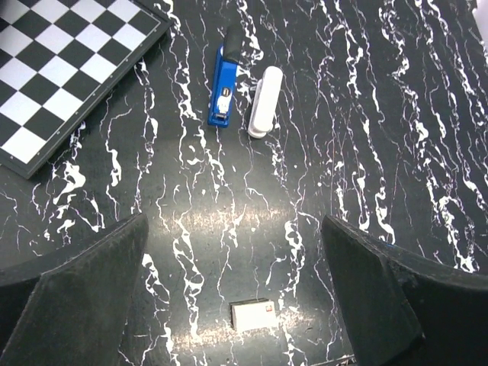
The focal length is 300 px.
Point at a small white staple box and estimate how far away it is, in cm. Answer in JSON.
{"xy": [255, 314], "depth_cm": 39.2}
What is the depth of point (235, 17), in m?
0.528
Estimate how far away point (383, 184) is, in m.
0.517
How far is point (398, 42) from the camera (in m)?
0.619
